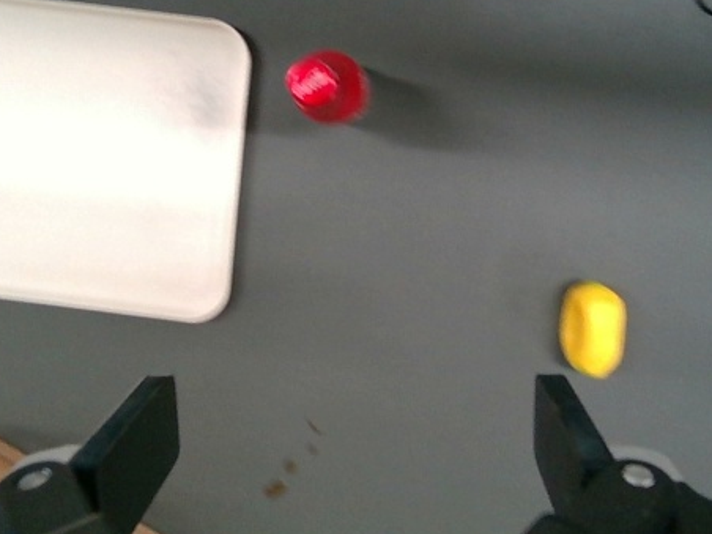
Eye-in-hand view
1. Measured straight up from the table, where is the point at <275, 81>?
0 inches
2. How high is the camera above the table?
21 inches
